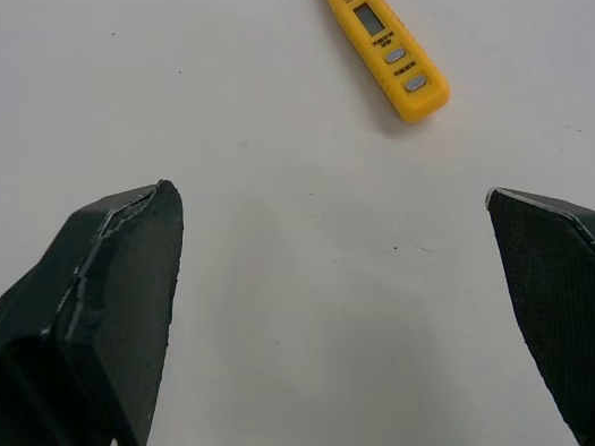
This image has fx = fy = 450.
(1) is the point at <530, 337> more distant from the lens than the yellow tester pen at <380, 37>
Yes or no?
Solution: No.
